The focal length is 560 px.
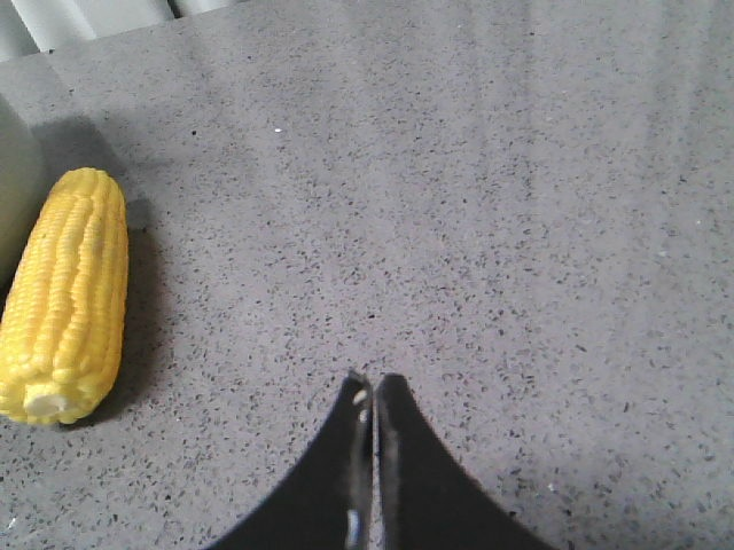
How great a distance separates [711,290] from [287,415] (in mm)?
179

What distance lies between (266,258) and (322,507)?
0.768ft

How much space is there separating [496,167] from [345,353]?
0.14m

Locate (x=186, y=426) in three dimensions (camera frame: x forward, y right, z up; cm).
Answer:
(23.6, -7.7, -6.9)

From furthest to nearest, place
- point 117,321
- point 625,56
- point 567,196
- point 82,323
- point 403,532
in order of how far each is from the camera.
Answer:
1. point 625,56
2. point 567,196
3. point 117,321
4. point 82,323
5. point 403,532

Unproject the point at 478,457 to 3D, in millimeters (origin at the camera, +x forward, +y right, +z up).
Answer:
(201, 38, -69)

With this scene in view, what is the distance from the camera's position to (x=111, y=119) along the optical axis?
447 millimetres

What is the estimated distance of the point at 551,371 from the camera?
218 millimetres

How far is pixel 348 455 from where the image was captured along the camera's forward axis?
3.31 inches

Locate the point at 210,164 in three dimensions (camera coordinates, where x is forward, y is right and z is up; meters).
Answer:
(0.374, -0.107, 0.066)

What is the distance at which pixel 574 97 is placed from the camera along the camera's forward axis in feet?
1.11

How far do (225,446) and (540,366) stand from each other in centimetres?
12.9

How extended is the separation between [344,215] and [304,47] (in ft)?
0.73

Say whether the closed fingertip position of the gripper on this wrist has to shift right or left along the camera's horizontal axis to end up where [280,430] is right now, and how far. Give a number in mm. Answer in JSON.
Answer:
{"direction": "left", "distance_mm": 37}

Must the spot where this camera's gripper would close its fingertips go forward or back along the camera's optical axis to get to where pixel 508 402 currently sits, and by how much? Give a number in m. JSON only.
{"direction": "forward", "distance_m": 0.096}

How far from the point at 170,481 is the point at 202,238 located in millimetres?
142

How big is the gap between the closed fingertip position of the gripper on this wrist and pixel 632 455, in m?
0.12

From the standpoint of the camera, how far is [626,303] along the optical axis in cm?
23.3

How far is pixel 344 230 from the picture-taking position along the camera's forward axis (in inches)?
11.81

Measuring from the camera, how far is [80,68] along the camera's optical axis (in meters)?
0.54

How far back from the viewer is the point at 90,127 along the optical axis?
445 millimetres

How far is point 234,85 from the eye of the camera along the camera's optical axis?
1.457 feet

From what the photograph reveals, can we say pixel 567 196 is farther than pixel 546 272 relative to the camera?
Yes

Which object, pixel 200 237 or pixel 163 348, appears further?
pixel 200 237

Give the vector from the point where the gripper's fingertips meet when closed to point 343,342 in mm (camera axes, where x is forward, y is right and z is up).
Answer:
(132, -13, -3)

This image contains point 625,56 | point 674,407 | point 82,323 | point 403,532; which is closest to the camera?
point 403,532

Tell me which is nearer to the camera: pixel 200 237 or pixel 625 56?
pixel 200 237
